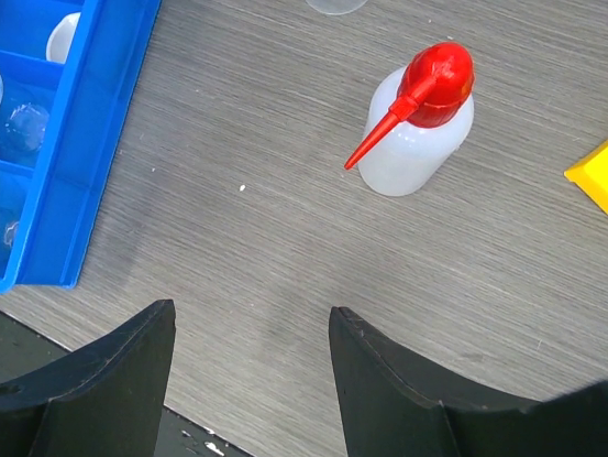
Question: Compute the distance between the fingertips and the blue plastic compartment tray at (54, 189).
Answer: Approximately 229 mm.

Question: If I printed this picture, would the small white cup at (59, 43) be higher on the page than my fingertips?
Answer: Yes.

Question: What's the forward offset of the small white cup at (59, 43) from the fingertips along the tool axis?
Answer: Approximately 296 mm.

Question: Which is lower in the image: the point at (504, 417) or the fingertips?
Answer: The point at (504, 417).

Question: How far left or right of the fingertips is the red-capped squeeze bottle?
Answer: 84 mm right.

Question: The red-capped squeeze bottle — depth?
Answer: Approximately 215 mm.

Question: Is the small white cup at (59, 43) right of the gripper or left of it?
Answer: Left.

